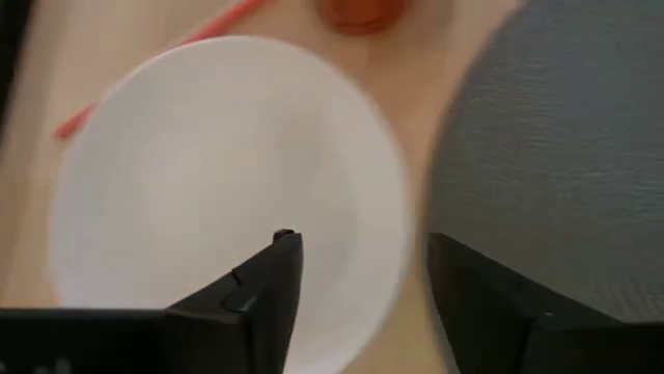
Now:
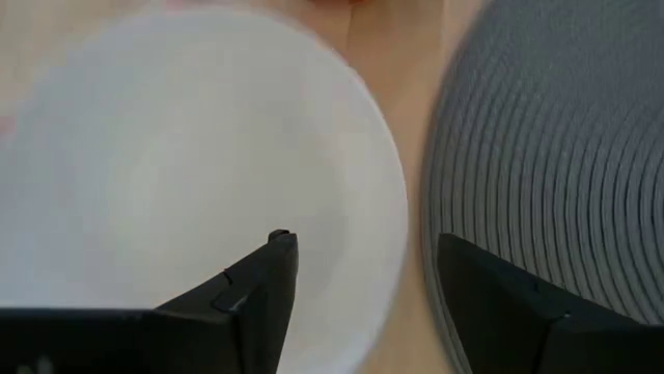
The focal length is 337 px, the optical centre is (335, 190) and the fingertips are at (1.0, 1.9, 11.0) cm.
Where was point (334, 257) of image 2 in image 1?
[342, 254]
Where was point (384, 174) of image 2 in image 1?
[390, 182]
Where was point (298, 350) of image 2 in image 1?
[307, 341]
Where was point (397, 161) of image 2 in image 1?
[403, 171]
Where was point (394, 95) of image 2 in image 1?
[405, 114]
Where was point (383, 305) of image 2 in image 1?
[386, 299]
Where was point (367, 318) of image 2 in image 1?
[372, 311]
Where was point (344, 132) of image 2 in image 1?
[356, 145]
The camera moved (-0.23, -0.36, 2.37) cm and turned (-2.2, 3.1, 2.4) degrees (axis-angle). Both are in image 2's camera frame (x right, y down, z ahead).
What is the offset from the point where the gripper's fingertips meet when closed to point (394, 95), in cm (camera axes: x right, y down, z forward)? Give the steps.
Same point in image 1: (405, 114)
Lens distortion: small
Corrected for the turn = (405, 114) rotated by (2.2, -3.1, -2.4) degrees = (383, 99)
Parallax in x = 383 − 394 = -11 px
Pixels from centre = 383 − 335 = 48 px
Depth = (focal length × move right − pixels from centre × move ahead) ÷ parallax = (337 × (-0.23) − 48 × 2.37) ÷ (-11) = (-77.51 − 113.76) ÷ (-11) = -191.27 ÷ (-11) = 17.4 cm
Right of the camera = (x − centre x) × depth ÷ focal length = (394 − 335) × 17.4 ÷ 337 = 3.0 cm
Down from the camera = (y − centre y) × depth ÷ focal length = (95 − 190) × 17.4 ÷ 337 = -4.9 cm
Offset = (right, down, depth) − fingertips = (3.0, -4.9, 17.4) − (1.0, 1.9, 11.0) = (2.0, -6.8, 6.4) cm
Would closing now pinch that exact spot? no
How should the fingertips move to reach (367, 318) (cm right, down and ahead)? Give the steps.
Same point in image 1: (372, 311)
Lens distortion: small
Corrected for the turn = (372, 311) rotated by (2.2, -3.1, -2.4) degrees = (358, 295)
Parallax in y = 295 − 318 = -23 px
Pixels from centre = 295 − 190 = 105 px
Depth = (focal length × move down − pixels from centre × move ahead) ÷ parallax = (337 × (-0.36) − 105 × 2.37) ÷ (-23) = (-121.32 − 248.85) ÷ (-23) = -370.17 ÷ (-23) = 16.1 cm
Right of the camera = (x − centre x) × depth ÷ focal length = (367 − 335) × 16.1 ÷ 337 = 1.5 cm
Down from the camera = (y − centre y) × depth ÷ focal length = (318 − 190) × 16.1 ÷ 337 = 6.1 cm
Offset = (right, down, depth) − fingertips = (1.5, 6.1, 16.1) − (1.0, 1.9, 11.0) = (0.5, 4.2, 5.1) cm
Would closing now pinch that exact spot? no
